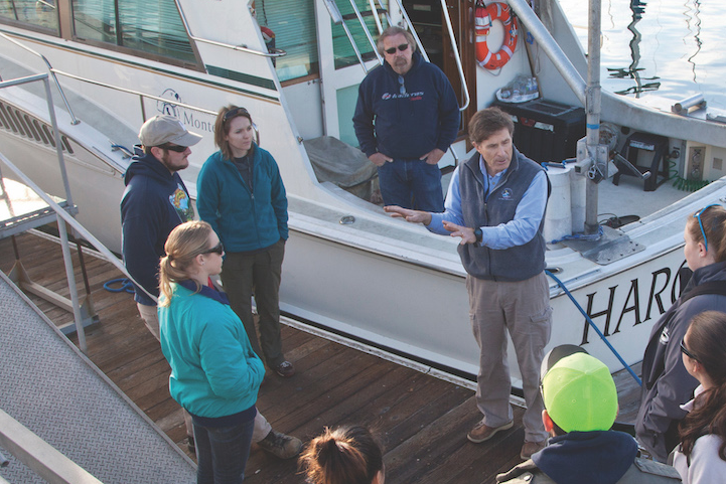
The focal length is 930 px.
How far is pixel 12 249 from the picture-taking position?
24.1 feet

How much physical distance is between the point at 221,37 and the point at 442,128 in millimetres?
1752

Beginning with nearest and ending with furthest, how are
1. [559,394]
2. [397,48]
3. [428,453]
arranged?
[559,394] < [428,453] < [397,48]

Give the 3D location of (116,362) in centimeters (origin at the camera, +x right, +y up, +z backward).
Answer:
(-144, -73, -580)

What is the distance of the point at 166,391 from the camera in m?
5.40

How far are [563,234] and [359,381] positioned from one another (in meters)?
1.45

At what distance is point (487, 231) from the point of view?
4123 mm

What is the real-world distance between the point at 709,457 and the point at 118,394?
3.10m

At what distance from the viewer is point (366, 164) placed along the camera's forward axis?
6.59 metres

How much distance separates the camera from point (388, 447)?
15.6ft

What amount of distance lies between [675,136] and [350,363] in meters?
3.41

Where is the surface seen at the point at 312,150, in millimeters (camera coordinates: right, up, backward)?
(-330, 631, -6639)

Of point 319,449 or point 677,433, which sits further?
point 677,433

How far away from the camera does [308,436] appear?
494 centimetres

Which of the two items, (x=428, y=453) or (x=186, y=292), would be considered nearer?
(x=186, y=292)

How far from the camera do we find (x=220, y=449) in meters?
3.56

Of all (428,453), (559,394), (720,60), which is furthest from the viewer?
(720,60)

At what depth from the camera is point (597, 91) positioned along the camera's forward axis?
467 cm

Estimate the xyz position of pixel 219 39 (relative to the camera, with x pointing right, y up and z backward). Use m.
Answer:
(-0.94, 1.36, -6.60)

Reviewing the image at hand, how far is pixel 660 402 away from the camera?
9.60 ft

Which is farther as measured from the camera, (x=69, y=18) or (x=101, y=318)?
(x=69, y=18)

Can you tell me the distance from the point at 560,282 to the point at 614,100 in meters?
3.03

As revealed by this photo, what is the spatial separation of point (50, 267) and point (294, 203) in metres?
2.00
